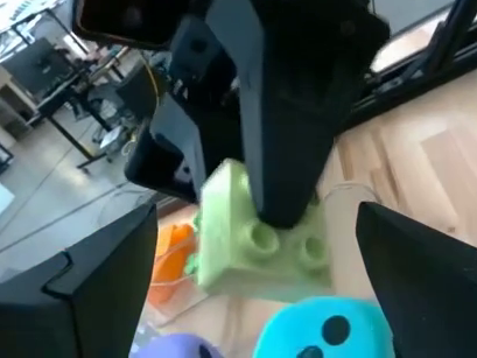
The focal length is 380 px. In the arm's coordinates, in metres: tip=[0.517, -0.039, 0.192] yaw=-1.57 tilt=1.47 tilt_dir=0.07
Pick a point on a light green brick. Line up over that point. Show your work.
Light green brick: at (259, 244)
Spot straight below the gripper: (259, 217)
Offset right in the picture ≈ 0.001 m
Offset up in the picture ≈ -0.018 m
Picture right, in the arm's axes = (cos(yaw), sin(yaw)) = (cos(-1.57), sin(-1.57)) = (0.001, -1.000)
Picture up, in the arm's axes = (-sin(yaw), cos(yaw)) = (1.000, 0.001)
Move = offset right × picture right + offset up × picture up = 0.001 × (0.001, -1.000) + (-0.018) × (1.000, 0.001) = (-0.018, -0.001) m
Goal = tip + move = (0.517, -0.039) + (-0.018, -0.001) = (0.499, -0.040) m
Distance to move = √((-0.018)² + (-0.001)²) = 0.018 m
Lined up already (within 0.02 m)? 0.018 < 0.02, so yes
